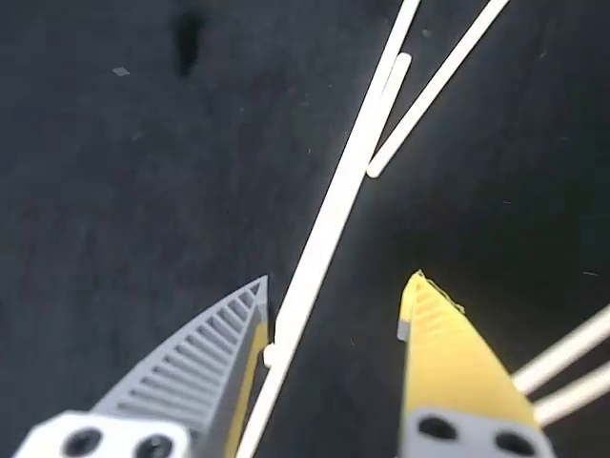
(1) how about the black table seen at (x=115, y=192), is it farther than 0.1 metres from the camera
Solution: Yep.
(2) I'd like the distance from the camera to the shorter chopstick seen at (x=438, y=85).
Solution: 0.173 metres.
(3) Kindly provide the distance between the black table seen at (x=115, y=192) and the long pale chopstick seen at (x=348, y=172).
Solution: 0.099 metres.
